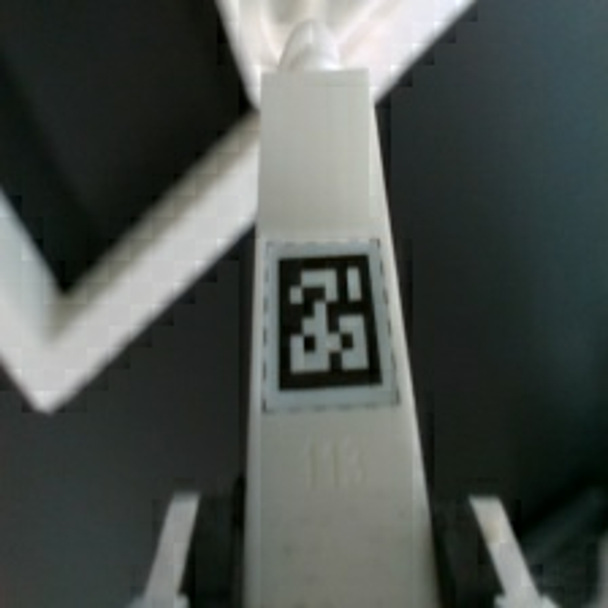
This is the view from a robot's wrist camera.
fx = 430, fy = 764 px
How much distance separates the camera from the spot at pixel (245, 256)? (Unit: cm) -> ~27 cm
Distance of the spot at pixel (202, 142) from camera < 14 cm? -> no
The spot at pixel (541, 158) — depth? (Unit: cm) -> ~28 cm
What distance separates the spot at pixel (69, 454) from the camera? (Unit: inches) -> ~11 in
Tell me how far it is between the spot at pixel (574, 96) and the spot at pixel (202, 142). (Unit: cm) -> ~23 cm
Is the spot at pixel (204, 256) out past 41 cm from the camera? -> no
